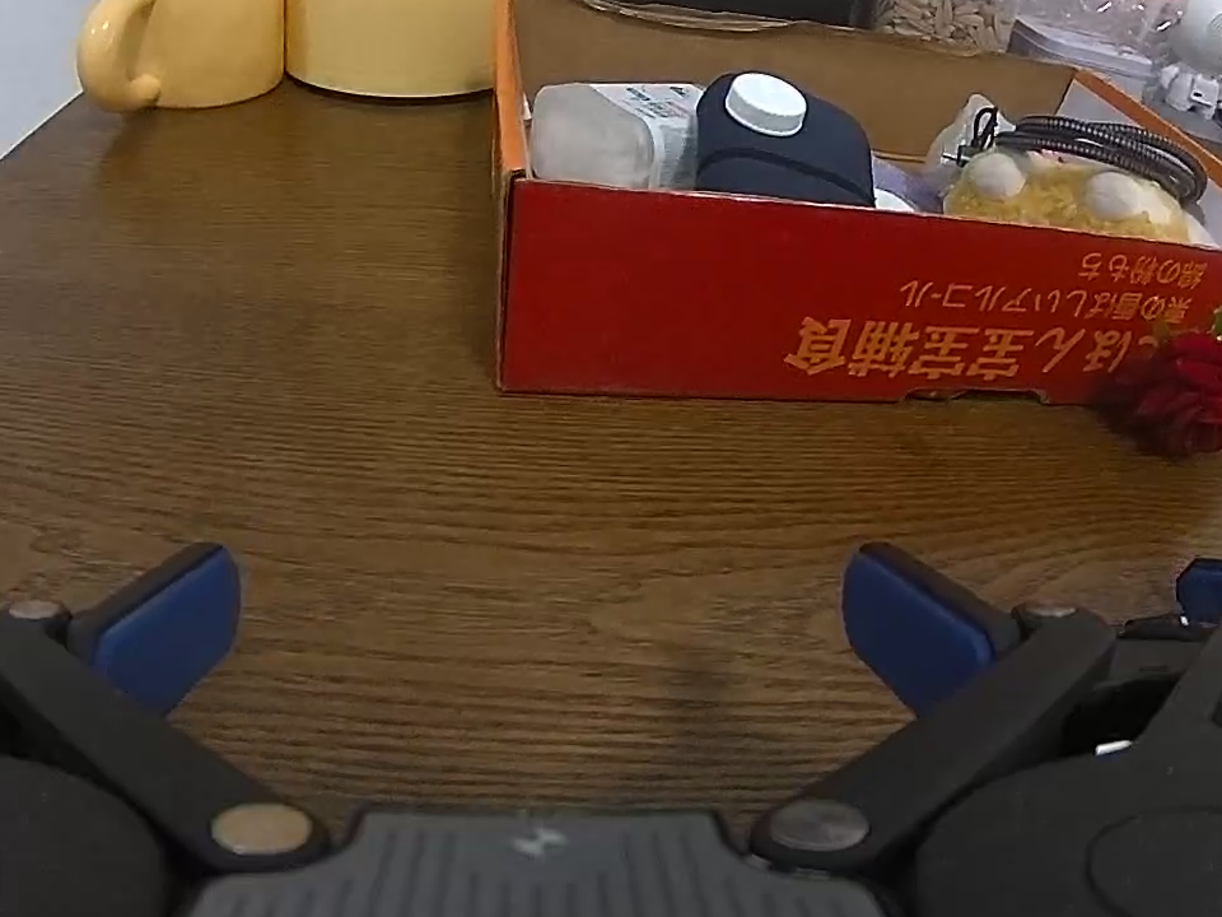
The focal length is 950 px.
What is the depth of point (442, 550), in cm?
23.1
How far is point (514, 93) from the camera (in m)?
0.30
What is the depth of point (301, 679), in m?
0.19
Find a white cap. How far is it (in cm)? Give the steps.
Pixel: (756, 101)
Opposite edges: (727, 93), (804, 115)
Span in pixels = sqrt((804 - 727)^2 + (115 - 93)^2) = 80 px
Physical span ≈ 3.0 cm
Distance from the camera = focal length * physical span / span in pixels = 950 * 3.0 / 80 = 35.6 cm
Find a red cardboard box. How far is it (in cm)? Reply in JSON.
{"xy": [623, 291], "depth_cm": 26.6}
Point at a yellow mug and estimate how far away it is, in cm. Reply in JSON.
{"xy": [191, 27], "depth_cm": 44.7}
